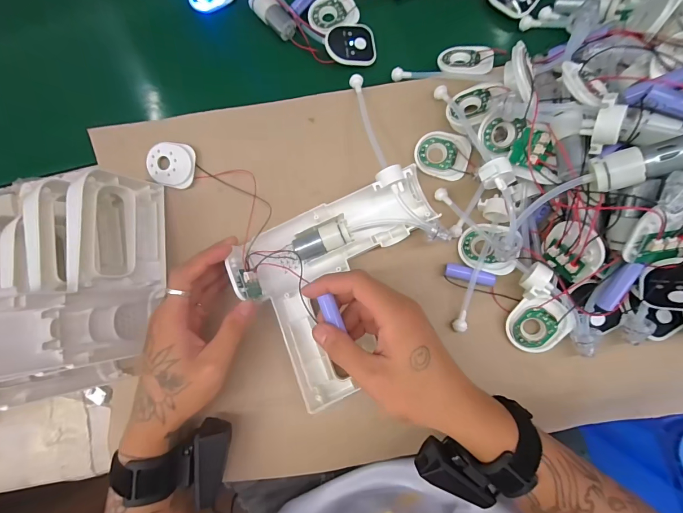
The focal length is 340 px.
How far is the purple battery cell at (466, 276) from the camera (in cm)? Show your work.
Edge pixels: (444, 269), (496, 281)
Physical size ≈ 5.4 cm
Size in the image = √((496 − 444)² + (281 − 269)²) = 53 px
Depth = focal length × physical size ÷ size in the image = 340 × 5.4 ÷ 53 = 34.6 cm
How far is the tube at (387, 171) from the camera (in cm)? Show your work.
Edge pixels: (349, 81), (393, 183)
Physical size ≈ 11.8 cm
Size in the image = √((393 − 349)² + (183 − 81)²) = 111 px
Depth = focal length × physical size ÷ size in the image = 340 × 11.8 ÷ 111 = 36.1 cm
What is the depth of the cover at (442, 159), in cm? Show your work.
Edge pixels: (413, 154), (470, 154)
Physical size ≈ 6.2 cm
Size in the image = 470 − 413 = 57 px
Depth = focal length × physical size ÷ size in the image = 340 × 6.2 ÷ 57 = 37.0 cm
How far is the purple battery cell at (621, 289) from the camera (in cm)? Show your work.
Edge pixels: (635, 263), (599, 311)
Physical size ≈ 5.2 cm
Size in the image = √((635 − 599)² + (311 − 263)²) = 60 px
Depth = focal length × physical size ÷ size in the image = 340 × 5.2 ÷ 60 = 29.5 cm
